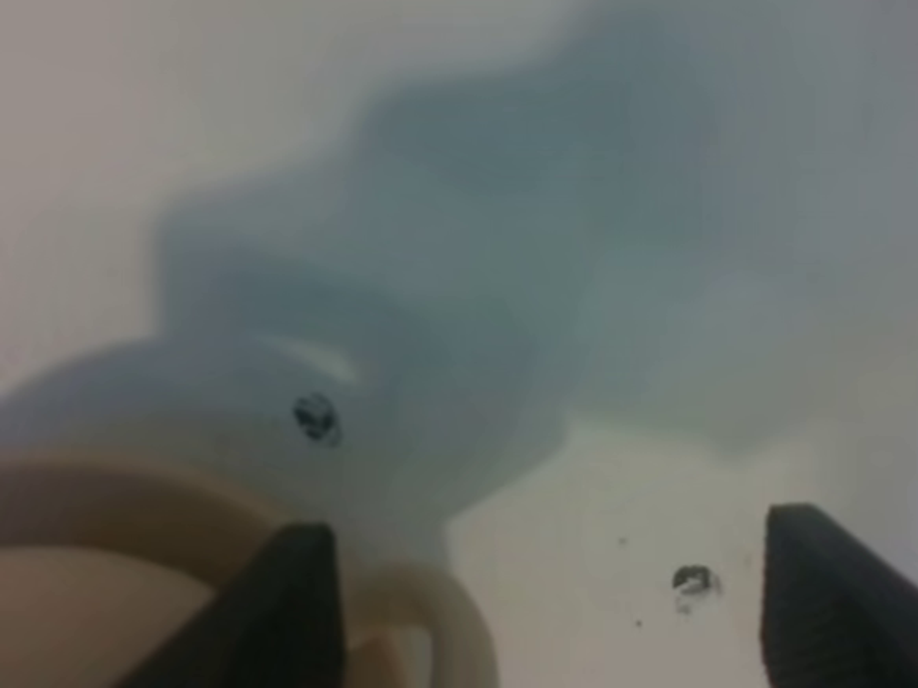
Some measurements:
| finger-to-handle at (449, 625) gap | 0.05 m. |
